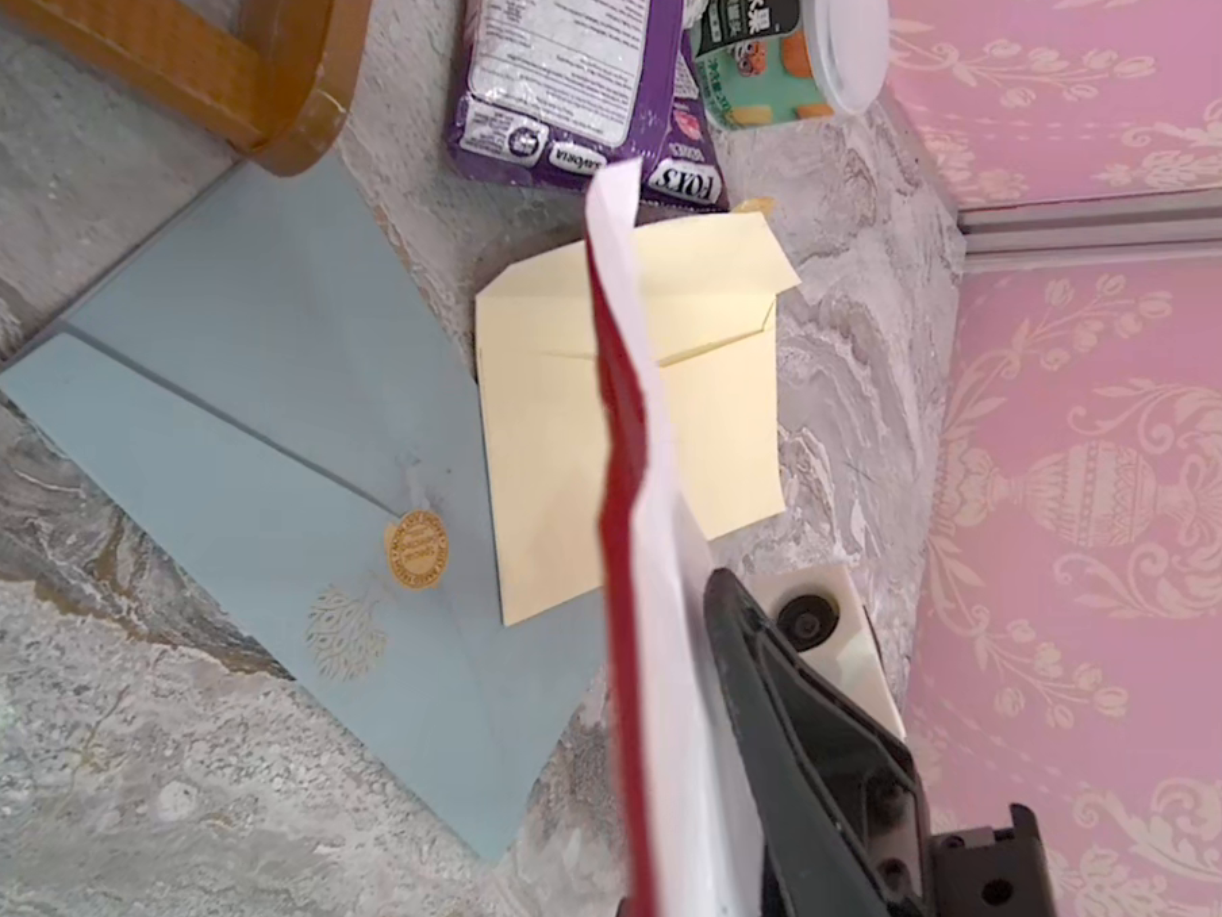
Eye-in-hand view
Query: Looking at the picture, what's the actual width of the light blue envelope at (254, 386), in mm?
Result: 107 mm.
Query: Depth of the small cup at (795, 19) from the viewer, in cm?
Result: 36.7 cm.
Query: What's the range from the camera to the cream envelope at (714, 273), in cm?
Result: 40.9 cm.
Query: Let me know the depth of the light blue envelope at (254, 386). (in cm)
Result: 25.0 cm.
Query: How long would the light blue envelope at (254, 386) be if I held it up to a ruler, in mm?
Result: 216 mm.
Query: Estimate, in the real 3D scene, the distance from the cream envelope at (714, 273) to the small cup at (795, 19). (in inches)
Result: 3.9 in.
